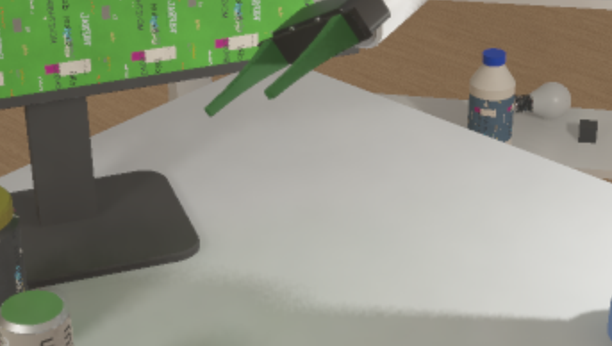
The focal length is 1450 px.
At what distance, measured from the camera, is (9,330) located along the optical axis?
3.311 feet

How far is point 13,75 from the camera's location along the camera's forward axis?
127.7 centimetres

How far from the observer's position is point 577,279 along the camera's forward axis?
51.15 inches

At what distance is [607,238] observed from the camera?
136.0cm

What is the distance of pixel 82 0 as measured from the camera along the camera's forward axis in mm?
1267
